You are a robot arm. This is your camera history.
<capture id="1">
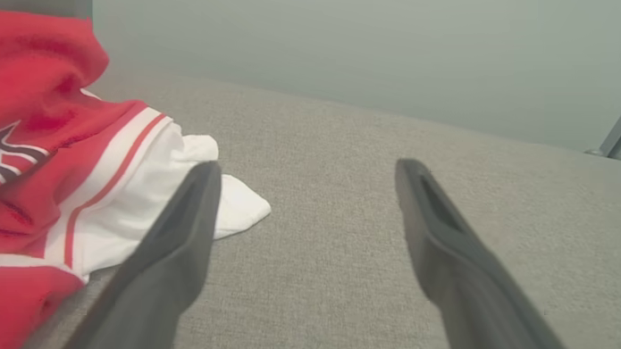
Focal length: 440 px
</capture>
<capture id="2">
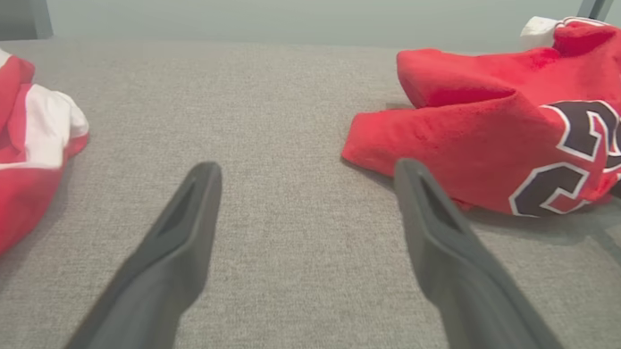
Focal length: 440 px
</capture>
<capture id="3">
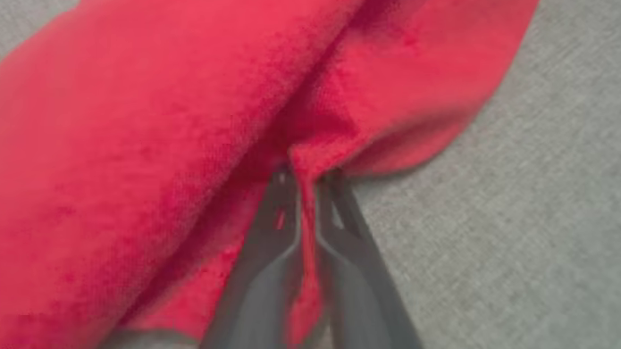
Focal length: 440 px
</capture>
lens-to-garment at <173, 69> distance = 8 centimetres
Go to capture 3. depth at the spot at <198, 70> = 8 centimetres
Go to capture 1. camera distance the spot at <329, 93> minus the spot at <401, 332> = 52 centimetres
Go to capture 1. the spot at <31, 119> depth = 20 centimetres
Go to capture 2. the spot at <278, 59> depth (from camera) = 43 centimetres
